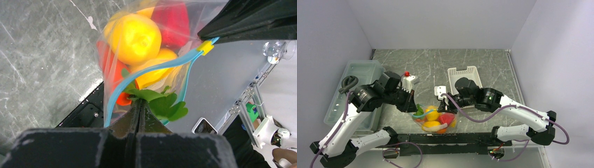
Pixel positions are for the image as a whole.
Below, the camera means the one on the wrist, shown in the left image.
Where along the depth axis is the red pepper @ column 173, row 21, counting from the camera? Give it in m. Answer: 0.22 meters
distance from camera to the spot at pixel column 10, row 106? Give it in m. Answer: 0.32 meters
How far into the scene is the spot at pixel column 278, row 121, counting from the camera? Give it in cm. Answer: 169 centimeters
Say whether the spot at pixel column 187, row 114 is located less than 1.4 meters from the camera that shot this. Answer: yes
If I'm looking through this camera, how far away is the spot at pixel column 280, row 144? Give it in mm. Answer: 783 millimeters
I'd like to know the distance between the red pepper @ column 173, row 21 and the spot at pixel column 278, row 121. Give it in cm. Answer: 212 centimeters
